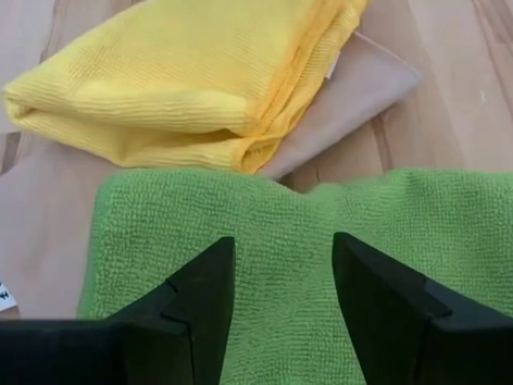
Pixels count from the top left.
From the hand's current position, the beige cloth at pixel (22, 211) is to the left.
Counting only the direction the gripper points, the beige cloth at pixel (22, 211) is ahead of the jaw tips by 0.096 meters.
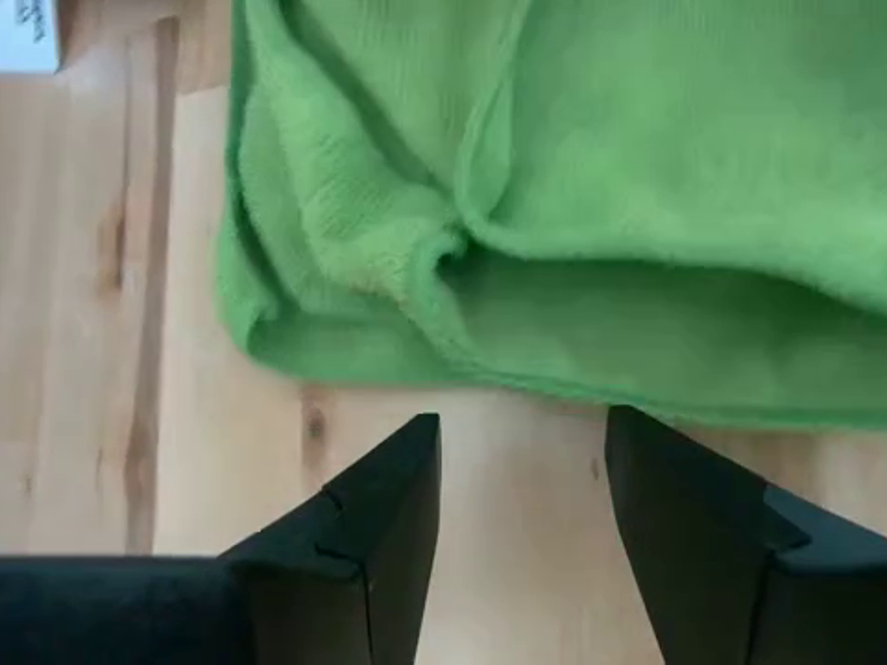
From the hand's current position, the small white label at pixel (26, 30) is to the left.
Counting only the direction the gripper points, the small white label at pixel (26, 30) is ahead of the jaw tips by 0.138 meters.
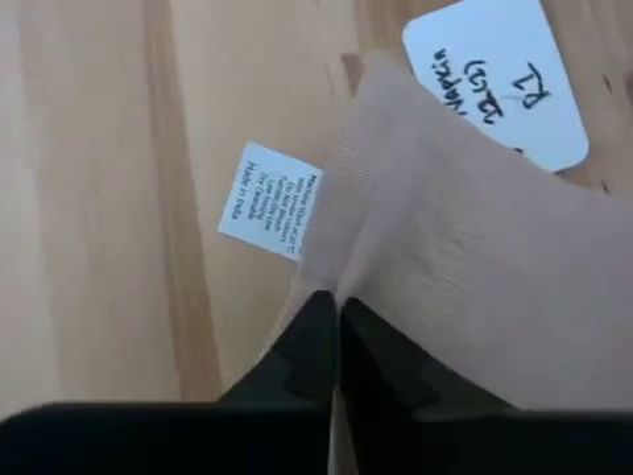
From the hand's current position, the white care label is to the left.
